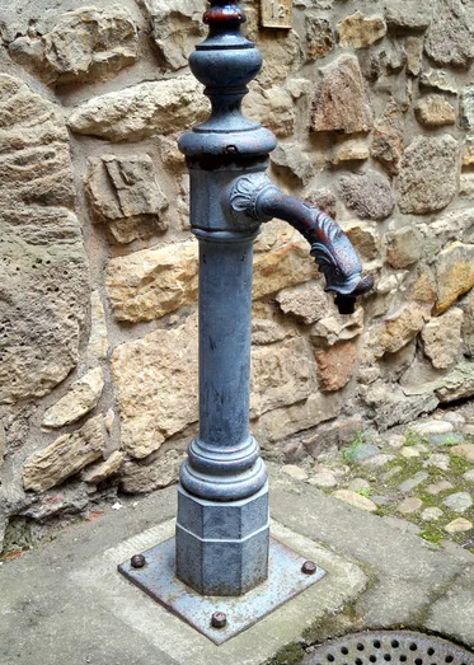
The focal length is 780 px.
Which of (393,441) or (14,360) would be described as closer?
(14,360)

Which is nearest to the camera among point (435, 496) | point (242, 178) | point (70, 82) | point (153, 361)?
point (242, 178)

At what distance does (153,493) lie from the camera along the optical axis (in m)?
1.94

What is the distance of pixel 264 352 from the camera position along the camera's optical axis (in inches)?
85.9

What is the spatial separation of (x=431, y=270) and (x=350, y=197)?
0.51 metres

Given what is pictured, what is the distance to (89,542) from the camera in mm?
1704

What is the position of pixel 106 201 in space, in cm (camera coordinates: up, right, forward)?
(28, -28, 169)

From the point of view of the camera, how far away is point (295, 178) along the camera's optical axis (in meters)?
2.11

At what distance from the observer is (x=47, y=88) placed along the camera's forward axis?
1.56m

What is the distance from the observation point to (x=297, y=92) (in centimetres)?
205

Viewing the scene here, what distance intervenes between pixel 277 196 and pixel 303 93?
943 mm

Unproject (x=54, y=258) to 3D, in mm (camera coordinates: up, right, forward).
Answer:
(153, -381, 1616)

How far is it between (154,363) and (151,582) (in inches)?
21.6

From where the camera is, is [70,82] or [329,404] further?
[329,404]

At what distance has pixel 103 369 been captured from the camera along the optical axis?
1.79 metres

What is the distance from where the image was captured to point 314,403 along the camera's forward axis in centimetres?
237

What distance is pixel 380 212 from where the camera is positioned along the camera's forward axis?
2372 millimetres

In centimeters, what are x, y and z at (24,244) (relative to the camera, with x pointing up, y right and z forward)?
(18, -43, 157)

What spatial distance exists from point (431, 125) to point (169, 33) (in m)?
1.08

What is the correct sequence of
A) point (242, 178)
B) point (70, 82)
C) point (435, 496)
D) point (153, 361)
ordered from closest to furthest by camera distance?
point (242, 178)
point (70, 82)
point (153, 361)
point (435, 496)

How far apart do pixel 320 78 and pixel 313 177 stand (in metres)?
0.26

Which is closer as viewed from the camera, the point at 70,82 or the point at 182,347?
the point at 70,82
